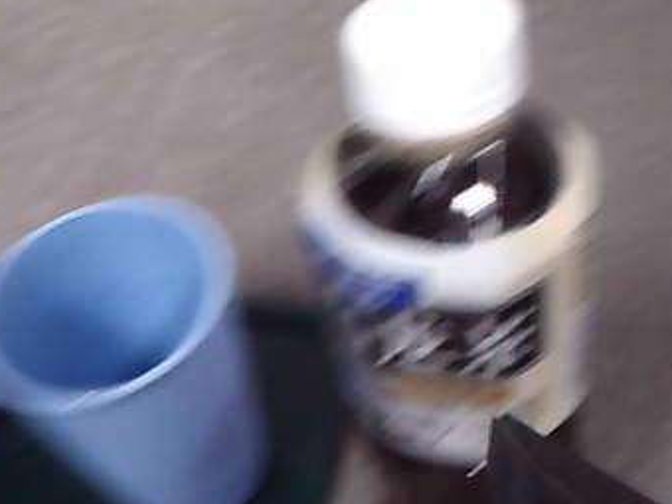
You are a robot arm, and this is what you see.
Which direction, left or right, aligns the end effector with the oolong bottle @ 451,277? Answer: right
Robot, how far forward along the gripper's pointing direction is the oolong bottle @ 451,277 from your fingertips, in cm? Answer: 5.9 cm.
